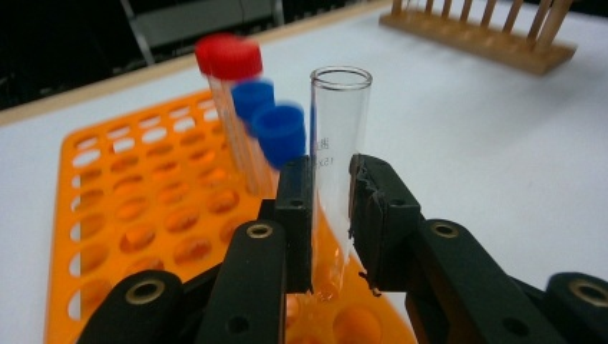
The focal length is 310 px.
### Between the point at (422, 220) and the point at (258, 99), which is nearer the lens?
When the point at (258, 99) and the point at (422, 220) are compared by distance to the camera, the closer is the point at (422, 220).

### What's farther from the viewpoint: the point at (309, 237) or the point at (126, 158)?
Given the point at (309, 237) and the point at (126, 158), the farther one from the lens is the point at (126, 158).

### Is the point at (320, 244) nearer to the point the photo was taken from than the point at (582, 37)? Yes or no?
yes

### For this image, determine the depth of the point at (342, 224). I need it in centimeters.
From where the picture was taken, the point at (342, 224) is about 8.8 centimeters away.

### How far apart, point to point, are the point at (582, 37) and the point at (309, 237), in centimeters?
Between the point at (582, 37) and the point at (309, 237), the distance is 51.5 centimeters.

